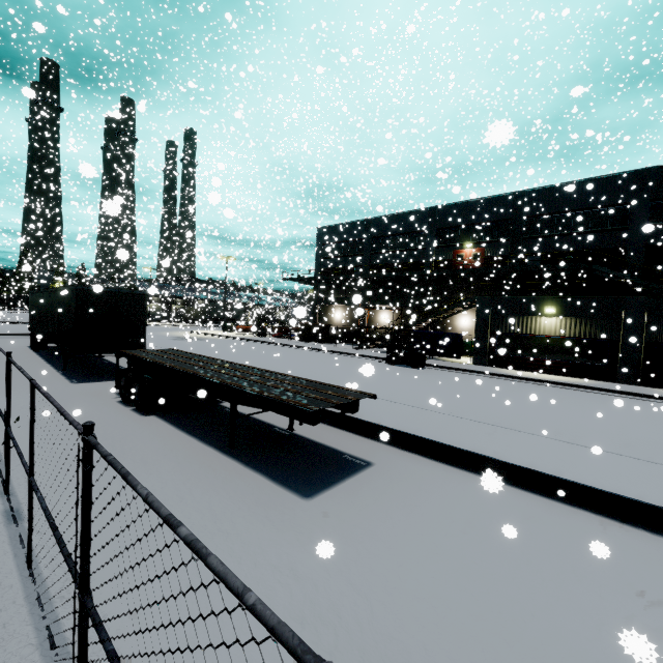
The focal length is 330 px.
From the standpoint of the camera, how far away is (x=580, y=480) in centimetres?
626

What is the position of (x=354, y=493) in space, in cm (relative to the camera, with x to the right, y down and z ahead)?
(44, 304, 622)

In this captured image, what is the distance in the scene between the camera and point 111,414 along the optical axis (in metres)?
9.95

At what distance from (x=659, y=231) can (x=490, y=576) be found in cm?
3068

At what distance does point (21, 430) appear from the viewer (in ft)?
24.7

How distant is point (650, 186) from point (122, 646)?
35062mm

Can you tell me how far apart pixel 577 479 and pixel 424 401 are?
6.79 meters

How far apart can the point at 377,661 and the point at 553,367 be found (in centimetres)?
2263

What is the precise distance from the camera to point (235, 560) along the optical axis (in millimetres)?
4039

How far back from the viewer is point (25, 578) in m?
3.40

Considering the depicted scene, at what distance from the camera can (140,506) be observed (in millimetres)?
4984

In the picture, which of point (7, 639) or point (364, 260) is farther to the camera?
point (364, 260)

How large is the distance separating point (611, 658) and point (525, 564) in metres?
1.26

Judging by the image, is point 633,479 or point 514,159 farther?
point 514,159

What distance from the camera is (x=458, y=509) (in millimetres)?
5879

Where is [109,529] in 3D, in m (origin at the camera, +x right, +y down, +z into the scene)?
(-2.92, 2.61, 4.36)

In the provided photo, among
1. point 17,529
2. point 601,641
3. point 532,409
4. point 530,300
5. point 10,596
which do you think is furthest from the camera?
point 530,300

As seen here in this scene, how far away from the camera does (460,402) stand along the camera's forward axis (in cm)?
1316

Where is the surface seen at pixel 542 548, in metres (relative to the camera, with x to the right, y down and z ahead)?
(3.15, 3.25, 4.96)

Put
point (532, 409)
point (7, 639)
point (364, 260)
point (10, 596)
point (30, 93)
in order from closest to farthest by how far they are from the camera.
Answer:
point (7, 639) → point (10, 596) → point (30, 93) → point (532, 409) → point (364, 260)

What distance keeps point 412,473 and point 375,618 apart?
3.79 m

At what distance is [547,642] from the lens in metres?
3.46

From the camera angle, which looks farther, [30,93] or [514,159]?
[514,159]
